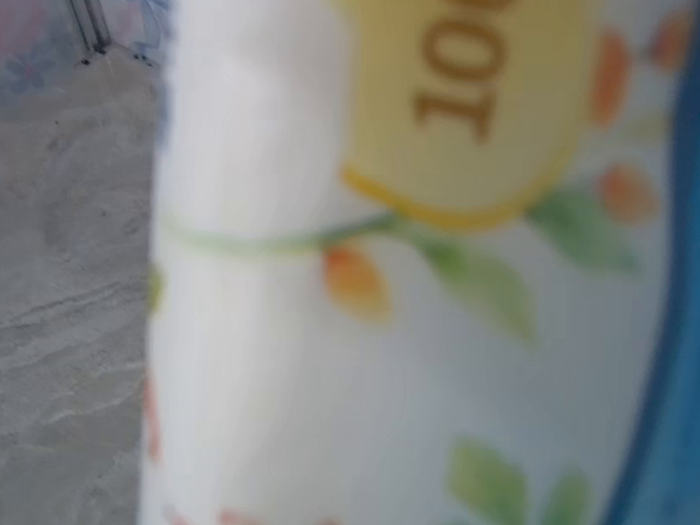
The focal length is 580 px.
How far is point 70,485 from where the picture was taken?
50.4cm

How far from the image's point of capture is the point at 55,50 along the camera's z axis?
84.9 centimetres

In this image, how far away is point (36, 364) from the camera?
56.5cm

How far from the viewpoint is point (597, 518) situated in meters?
0.066

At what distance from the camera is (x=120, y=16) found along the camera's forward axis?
0.824 metres

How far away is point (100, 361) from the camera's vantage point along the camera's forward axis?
569 mm

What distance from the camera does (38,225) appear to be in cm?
66.3

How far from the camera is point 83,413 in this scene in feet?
1.769

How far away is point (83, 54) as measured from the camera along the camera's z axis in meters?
0.879

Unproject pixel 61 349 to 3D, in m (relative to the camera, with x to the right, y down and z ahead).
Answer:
(-0.267, 0.074, 0.575)
